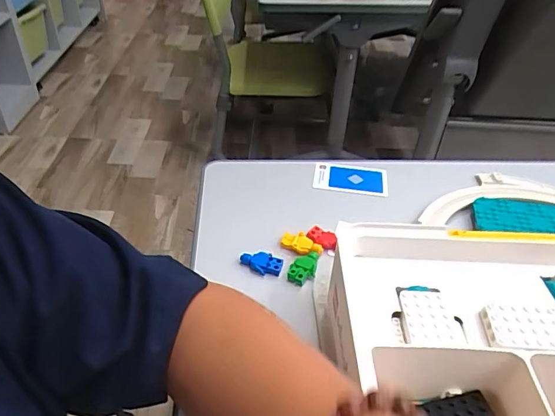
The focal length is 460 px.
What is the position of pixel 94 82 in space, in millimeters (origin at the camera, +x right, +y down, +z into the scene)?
(-933, -639, 2280)

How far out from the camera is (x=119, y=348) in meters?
0.24

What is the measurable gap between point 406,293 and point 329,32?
1.11 meters

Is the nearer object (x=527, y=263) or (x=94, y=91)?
(x=527, y=263)

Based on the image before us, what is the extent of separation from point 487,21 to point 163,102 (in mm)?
1507

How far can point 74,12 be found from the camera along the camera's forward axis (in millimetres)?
2530

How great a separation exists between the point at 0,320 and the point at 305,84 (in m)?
1.29

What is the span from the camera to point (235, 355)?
0.24 metres

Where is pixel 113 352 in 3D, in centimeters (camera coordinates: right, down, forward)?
(-8.5, 7.5, 23.3)

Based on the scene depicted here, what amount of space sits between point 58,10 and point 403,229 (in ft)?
8.68

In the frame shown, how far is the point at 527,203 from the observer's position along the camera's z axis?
52.2 cm

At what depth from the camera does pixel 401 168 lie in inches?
23.43

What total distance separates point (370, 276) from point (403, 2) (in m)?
1.16

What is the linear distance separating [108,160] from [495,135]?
1.33 metres

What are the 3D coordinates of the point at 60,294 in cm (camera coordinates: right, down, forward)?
(-10.6, 4.2, 21.7)

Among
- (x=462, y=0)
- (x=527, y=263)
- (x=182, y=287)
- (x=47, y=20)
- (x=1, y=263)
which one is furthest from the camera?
(x=47, y=20)

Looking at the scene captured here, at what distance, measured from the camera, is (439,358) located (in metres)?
0.29

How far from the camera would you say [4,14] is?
5.589 ft

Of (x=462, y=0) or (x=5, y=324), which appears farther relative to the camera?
(x=462, y=0)

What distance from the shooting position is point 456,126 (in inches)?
46.98

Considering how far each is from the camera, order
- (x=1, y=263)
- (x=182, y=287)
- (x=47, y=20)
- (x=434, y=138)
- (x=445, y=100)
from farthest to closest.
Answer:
(x=47, y=20)
(x=434, y=138)
(x=445, y=100)
(x=182, y=287)
(x=1, y=263)

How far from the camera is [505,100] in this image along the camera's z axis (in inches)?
44.82

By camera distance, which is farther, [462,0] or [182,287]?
[462,0]
